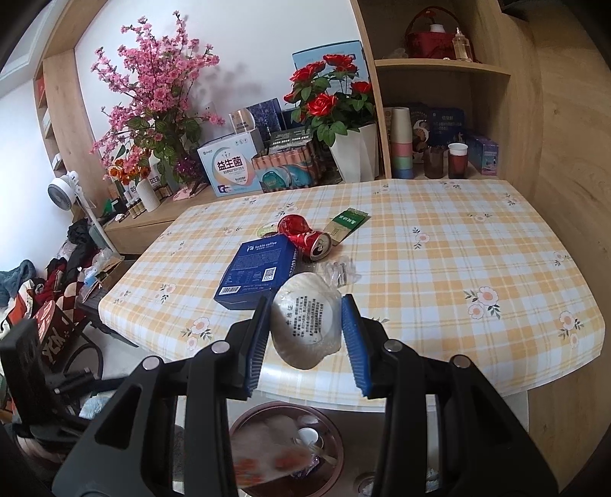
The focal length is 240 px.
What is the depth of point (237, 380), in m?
0.065
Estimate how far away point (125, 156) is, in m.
1.065
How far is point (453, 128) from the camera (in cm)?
70.2
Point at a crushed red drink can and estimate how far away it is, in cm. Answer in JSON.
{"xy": [315, 244], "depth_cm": 41.0}
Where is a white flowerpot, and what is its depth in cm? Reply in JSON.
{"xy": [355, 152], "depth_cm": 65.3}
